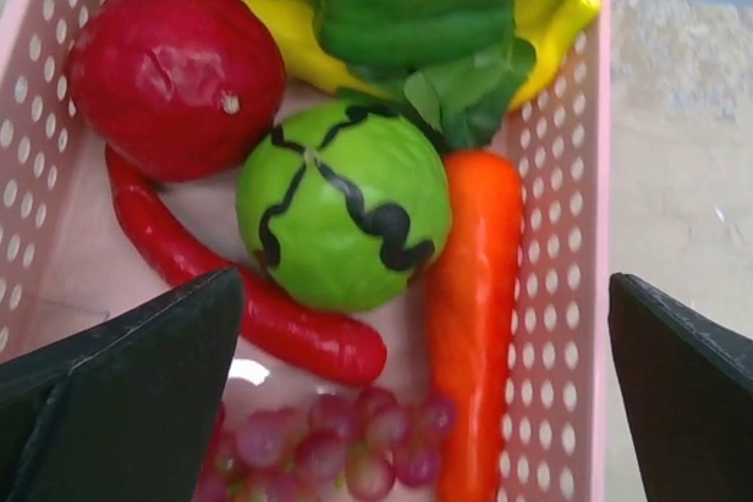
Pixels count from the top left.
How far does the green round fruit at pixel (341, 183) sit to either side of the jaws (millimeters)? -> 30 mm left
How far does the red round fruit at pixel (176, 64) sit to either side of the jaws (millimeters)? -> 84 mm left
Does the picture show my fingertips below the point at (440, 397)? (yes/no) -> no
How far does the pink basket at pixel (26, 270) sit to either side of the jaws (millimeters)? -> 145 mm left
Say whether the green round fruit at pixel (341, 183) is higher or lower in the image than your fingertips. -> higher
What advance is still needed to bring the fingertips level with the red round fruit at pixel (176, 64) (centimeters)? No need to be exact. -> 8 cm
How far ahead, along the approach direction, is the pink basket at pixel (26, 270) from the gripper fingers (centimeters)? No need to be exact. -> 4 cm
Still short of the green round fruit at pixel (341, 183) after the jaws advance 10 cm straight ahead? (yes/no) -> no
